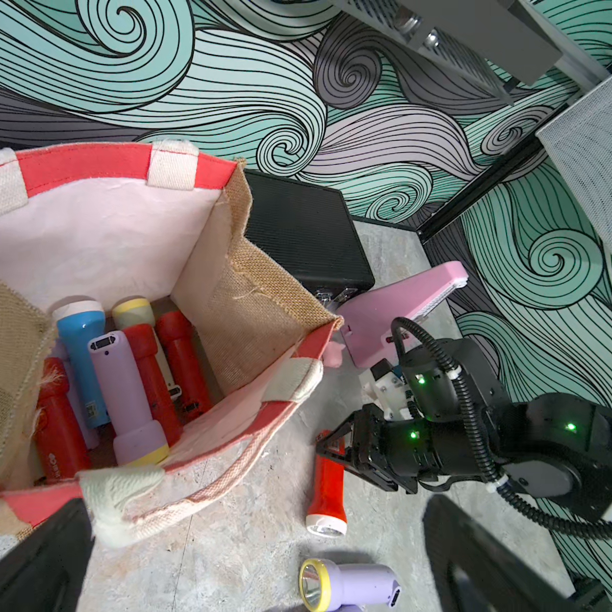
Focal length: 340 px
**Question:** Say whether the arm needs to shift left or right to align with the lilac flashlight located at [335, 585].
**Answer:** Right.

**Question:** Give the vertical distance between the gripper's pointing direction and the lilac flashlight located at [335, 585] in the hand-mounted camera view. [centimetres] Don't use digits.
**Answer:** Thirty-three centimetres down.

**Question:** In gripper-forward terms, how far away is the lilac flashlight located at [335, 585] from the tips (centimetres)? Don't use digits.
**Answer:** Fifteen centimetres.

